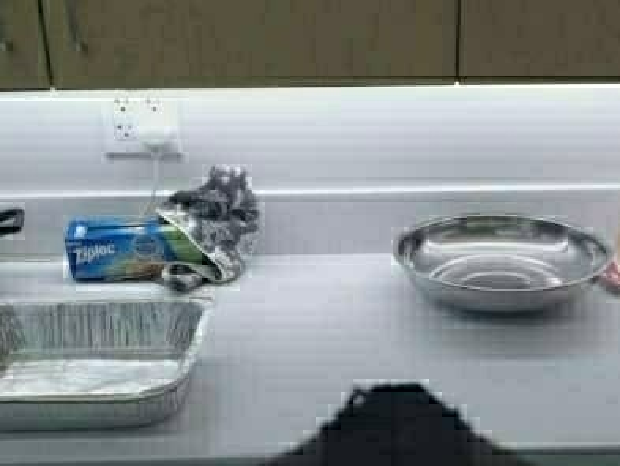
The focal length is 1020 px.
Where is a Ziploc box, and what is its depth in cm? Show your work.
Position in the image: (109, 248)
Edges: (67, 248), (197, 248)
Apparent size = 197 - 67 = 130 px
True size ≈ 17.6 cm
Depth = focal length · true size / apparent size = 1020 · 17.6 / 130 = 138.1 cm
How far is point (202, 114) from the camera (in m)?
1.41
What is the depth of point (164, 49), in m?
1.06
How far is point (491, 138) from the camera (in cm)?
145.3
